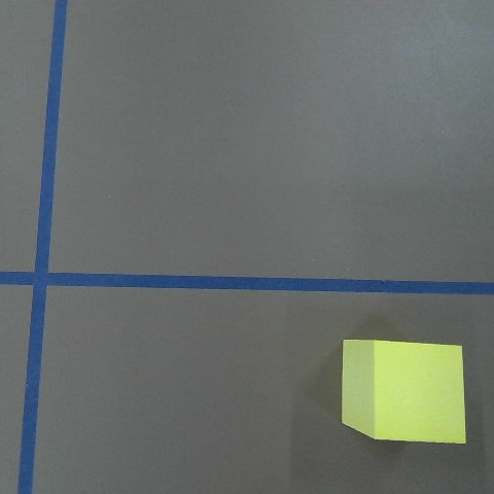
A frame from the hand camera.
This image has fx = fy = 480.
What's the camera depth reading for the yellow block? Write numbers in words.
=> thirty-one centimetres
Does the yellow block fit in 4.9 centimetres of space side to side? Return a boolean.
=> false
